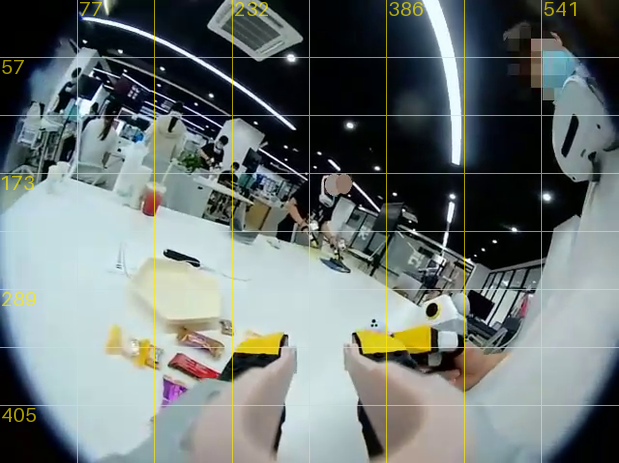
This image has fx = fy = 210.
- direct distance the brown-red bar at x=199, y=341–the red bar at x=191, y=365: 5.7 cm
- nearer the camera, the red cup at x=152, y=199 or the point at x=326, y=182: the red cup at x=152, y=199
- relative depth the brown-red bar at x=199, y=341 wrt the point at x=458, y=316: 5.1 cm
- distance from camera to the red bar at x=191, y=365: 21.7 cm
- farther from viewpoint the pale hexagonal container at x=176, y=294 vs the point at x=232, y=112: the point at x=232, y=112
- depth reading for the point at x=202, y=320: 31.8 cm
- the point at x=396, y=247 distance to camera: 576.9 cm
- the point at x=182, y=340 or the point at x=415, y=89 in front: the point at x=182, y=340
